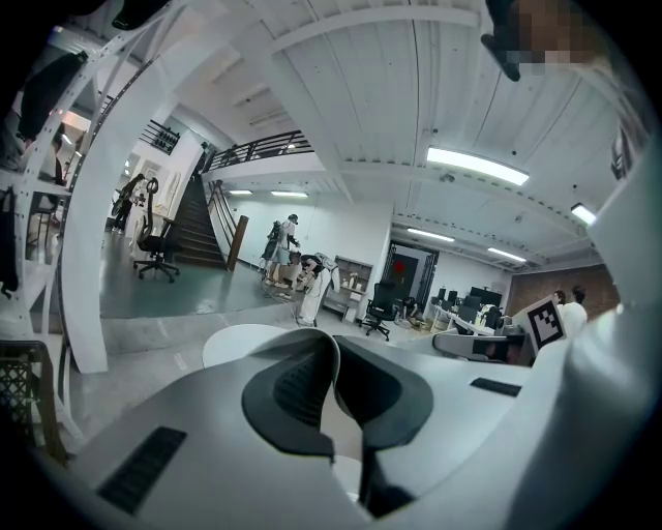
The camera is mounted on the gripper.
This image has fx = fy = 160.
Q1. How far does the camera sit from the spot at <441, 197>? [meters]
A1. 2.562 m.

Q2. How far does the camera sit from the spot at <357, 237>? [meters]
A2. 3.612 m.

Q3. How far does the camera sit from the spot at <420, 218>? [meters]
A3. 3.790 m.

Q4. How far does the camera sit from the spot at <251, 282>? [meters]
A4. 2.929 m.

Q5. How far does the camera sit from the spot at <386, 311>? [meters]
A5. 3.097 m.

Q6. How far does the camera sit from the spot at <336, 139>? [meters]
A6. 2.019 m.

